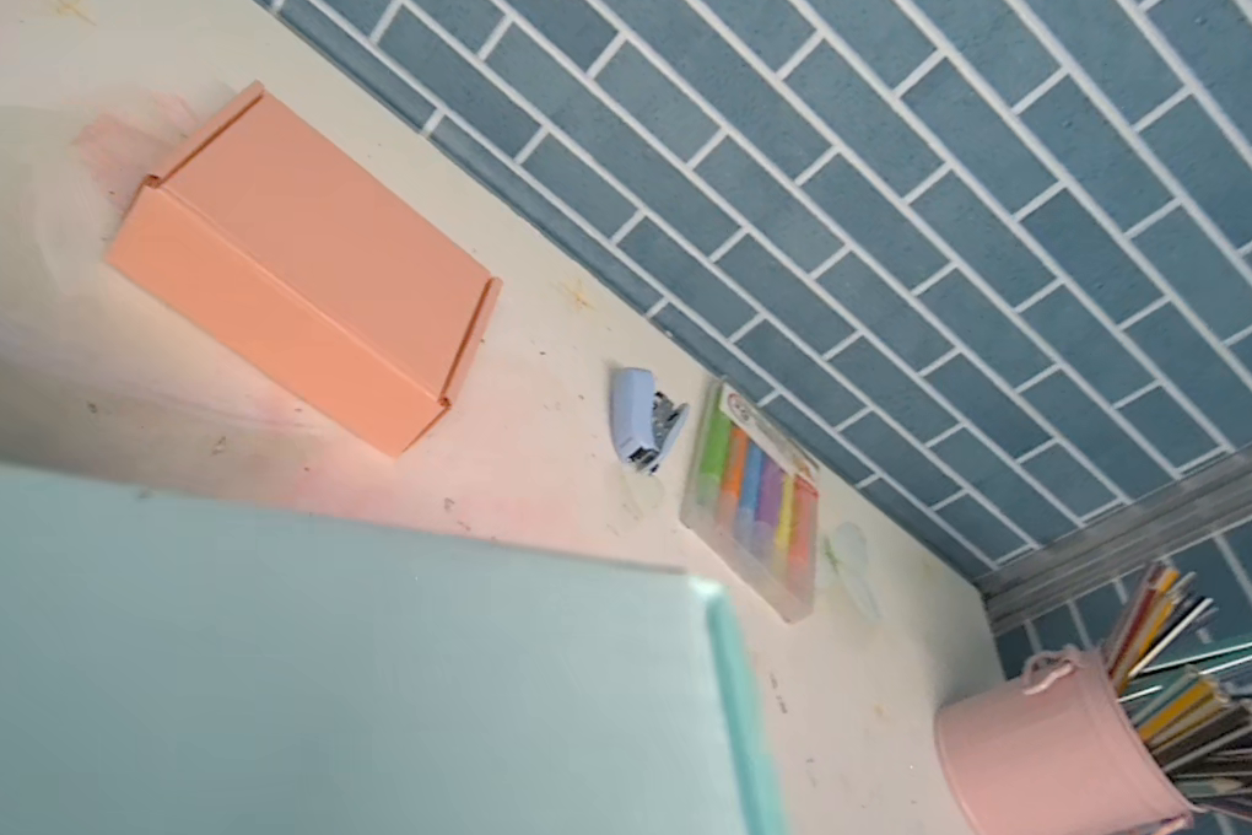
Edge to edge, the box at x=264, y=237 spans 151mm.
